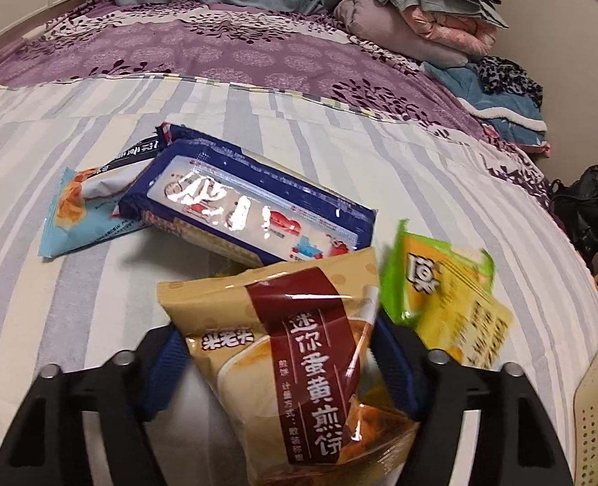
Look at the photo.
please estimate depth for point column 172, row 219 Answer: 9.7cm
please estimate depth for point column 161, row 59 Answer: 42.2cm
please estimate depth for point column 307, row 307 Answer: 8.9cm
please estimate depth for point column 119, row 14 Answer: 58.2cm
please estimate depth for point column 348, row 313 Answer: 9.0cm
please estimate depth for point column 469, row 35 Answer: 76.6cm
